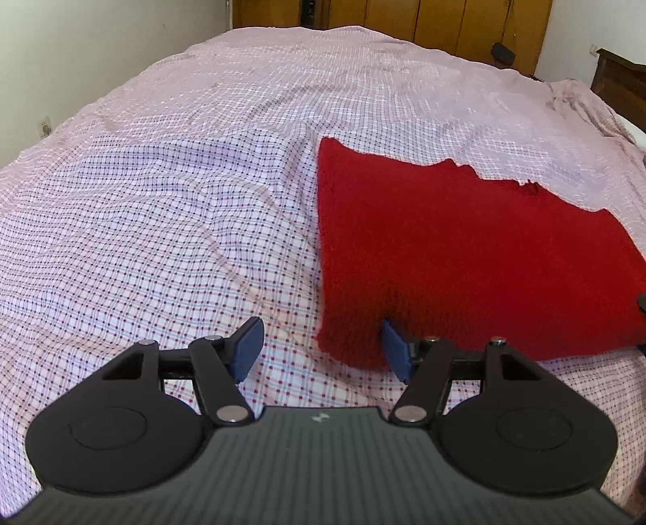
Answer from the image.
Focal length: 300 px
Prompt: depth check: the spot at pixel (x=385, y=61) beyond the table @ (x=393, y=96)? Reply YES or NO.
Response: I don't see the table anywhere in the frame.

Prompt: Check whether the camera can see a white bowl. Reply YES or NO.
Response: NO

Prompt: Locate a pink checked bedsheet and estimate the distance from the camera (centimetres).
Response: (x=162, y=202), 26.1 cm

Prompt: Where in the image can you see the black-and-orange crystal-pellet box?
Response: This photo doesn't show any black-and-orange crystal-pellet box.

